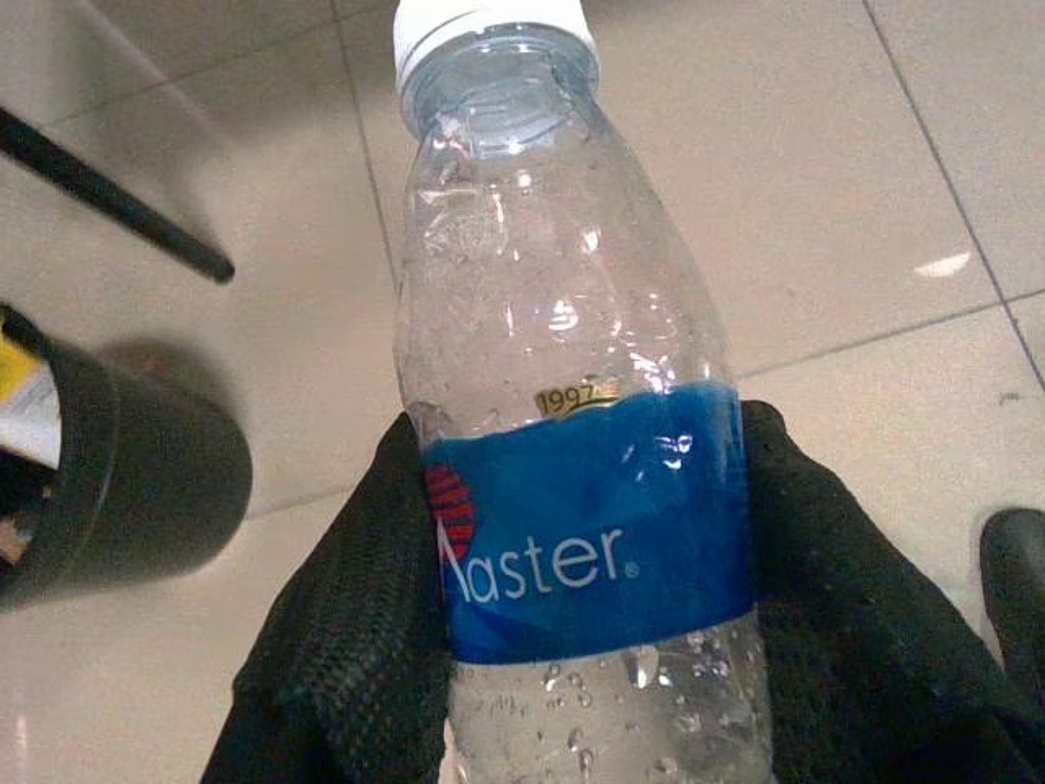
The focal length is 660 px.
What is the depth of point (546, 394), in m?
0.07
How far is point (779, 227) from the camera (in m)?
0.62
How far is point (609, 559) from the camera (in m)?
0.07
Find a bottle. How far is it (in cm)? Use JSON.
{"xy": [572, 404], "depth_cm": 7.3}
